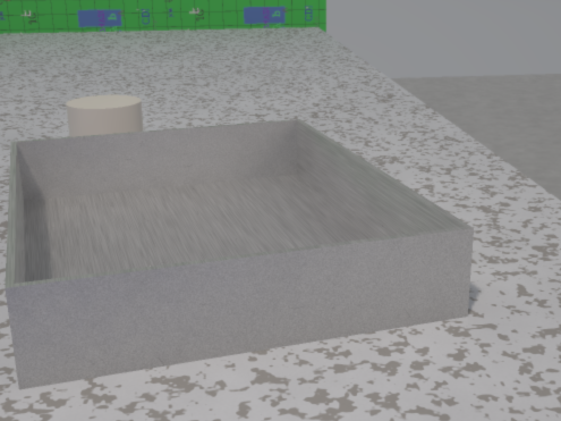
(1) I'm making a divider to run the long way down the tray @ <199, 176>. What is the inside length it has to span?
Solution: roughly 17.6 cm
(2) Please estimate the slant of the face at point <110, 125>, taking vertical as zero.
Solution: roughly 0 degrees
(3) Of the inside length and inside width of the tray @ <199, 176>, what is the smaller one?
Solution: roughly 14.2 cm
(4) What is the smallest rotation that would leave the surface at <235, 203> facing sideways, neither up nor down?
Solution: roughly 90 degrees
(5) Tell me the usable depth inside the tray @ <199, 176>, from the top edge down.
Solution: roughly 3.0 cm
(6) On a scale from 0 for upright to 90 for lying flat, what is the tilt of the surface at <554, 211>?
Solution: roughly 90 degrees
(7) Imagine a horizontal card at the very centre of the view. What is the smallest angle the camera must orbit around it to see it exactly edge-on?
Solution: roughly 19 degrees
